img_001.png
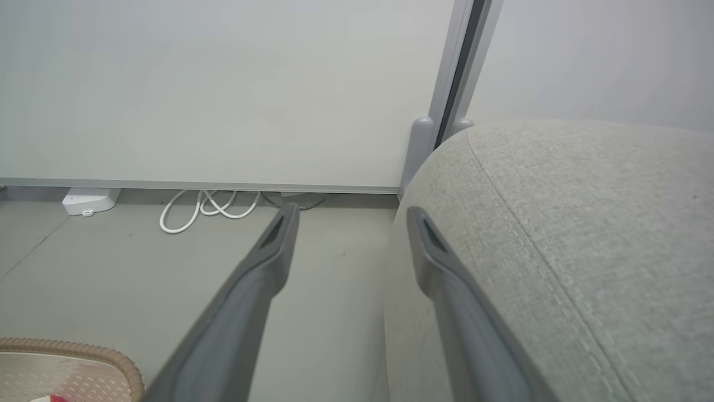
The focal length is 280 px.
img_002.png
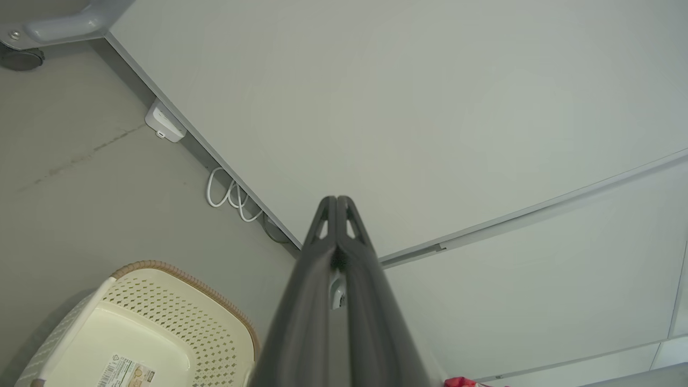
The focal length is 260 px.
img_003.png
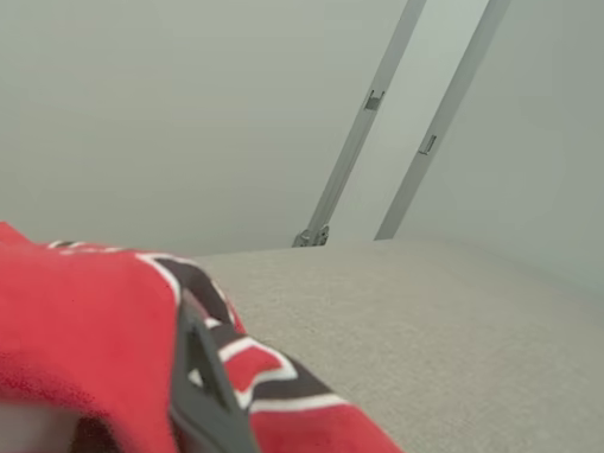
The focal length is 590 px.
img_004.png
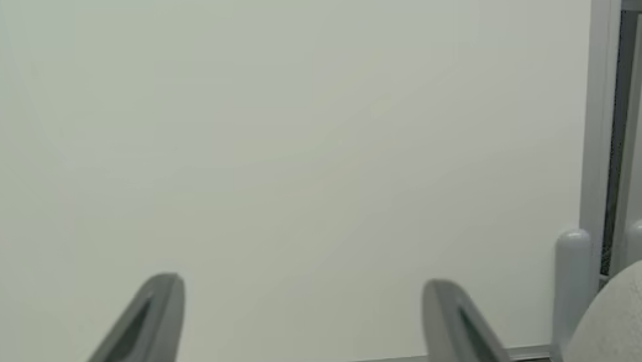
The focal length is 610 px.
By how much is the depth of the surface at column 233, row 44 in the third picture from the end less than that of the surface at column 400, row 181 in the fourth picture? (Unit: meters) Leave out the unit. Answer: 0.13
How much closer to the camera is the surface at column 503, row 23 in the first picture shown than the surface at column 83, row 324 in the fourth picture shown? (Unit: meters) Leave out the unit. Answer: 0.36
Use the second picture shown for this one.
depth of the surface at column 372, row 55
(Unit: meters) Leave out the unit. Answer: 0.56
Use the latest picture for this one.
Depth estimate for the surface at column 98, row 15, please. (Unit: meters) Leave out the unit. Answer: 0.64
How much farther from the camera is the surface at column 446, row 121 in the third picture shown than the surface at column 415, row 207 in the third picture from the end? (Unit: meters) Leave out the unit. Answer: 0.35
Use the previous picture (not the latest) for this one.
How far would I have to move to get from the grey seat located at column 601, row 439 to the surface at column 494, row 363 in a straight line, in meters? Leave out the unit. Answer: 0.08
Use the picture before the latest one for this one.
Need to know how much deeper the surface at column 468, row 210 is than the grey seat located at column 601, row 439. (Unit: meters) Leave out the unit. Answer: 0.68
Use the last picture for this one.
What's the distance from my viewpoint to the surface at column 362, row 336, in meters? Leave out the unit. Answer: 0.76
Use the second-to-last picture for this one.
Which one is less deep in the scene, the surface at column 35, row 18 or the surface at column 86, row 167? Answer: surface at column 35, row 18
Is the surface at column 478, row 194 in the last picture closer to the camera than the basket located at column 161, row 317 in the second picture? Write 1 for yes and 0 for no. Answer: 0
